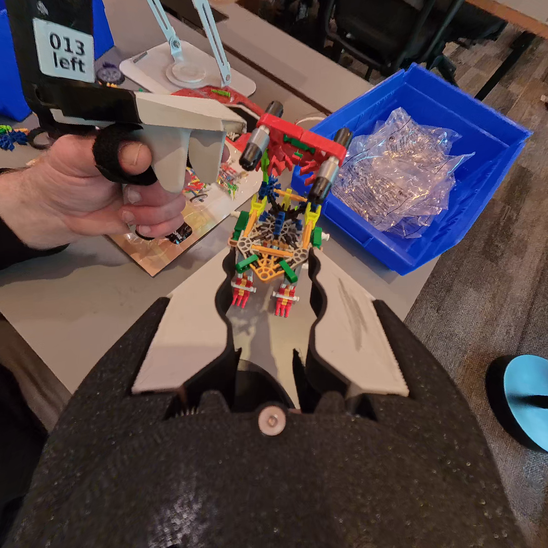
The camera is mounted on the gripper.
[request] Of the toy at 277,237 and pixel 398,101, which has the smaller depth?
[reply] toy at 277,237
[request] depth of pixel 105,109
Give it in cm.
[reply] 13.9
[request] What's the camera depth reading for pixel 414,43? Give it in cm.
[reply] 103.7
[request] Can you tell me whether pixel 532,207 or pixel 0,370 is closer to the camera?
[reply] pixel 0,370
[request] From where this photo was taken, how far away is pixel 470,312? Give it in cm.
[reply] 116.2
